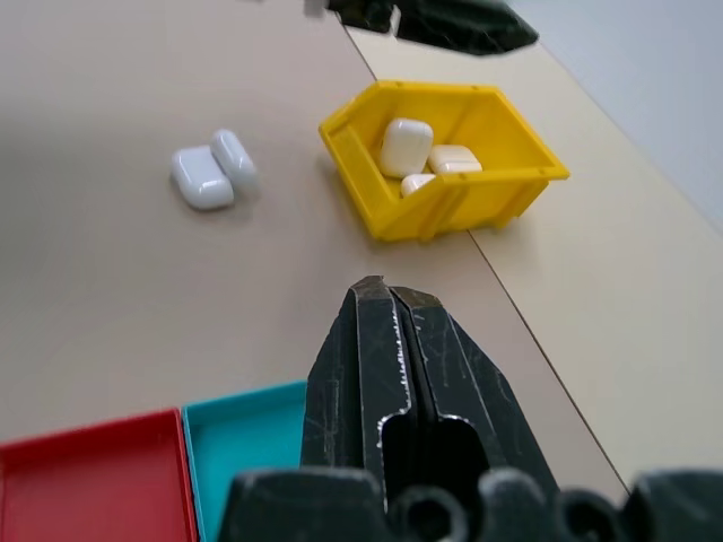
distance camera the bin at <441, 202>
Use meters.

about 0.324 m

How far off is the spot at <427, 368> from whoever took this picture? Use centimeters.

about 6.4 cm

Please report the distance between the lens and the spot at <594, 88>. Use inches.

about 24.9 in

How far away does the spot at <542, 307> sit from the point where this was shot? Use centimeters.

about 37.2 cm

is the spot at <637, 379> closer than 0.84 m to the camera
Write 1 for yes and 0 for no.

1

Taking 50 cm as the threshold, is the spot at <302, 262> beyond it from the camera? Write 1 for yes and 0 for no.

0

